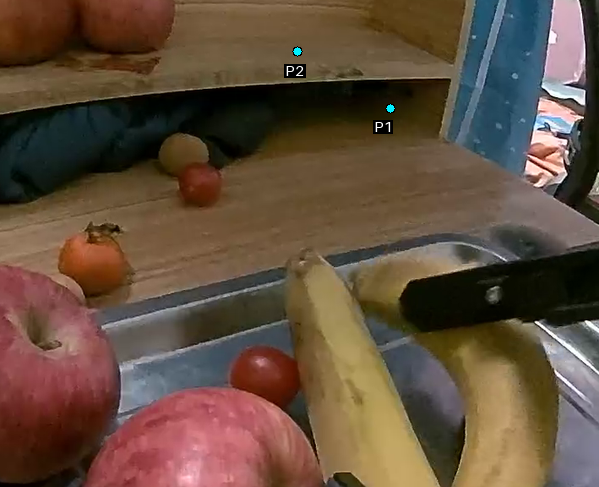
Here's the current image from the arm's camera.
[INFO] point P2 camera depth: 17.8 inches
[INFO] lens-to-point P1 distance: 22.2 inches
